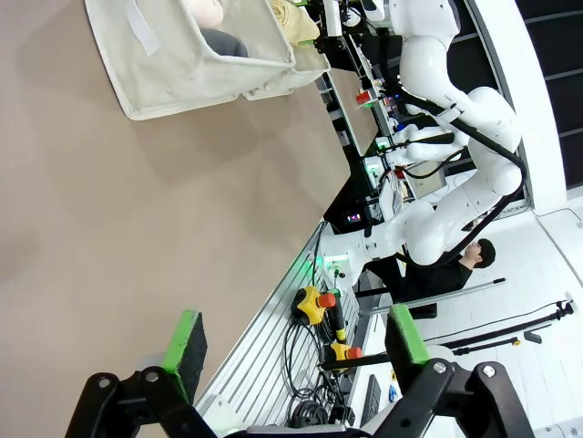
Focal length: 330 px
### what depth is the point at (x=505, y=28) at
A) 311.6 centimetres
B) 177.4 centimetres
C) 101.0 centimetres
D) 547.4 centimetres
A

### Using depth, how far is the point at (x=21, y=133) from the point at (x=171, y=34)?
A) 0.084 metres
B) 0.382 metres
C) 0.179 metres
C

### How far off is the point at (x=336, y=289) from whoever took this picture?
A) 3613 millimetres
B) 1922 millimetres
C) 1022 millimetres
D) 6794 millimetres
C

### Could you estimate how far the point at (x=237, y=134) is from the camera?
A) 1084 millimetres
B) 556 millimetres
B

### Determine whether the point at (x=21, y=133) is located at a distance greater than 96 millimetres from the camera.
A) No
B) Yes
B

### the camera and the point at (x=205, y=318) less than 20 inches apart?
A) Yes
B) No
A

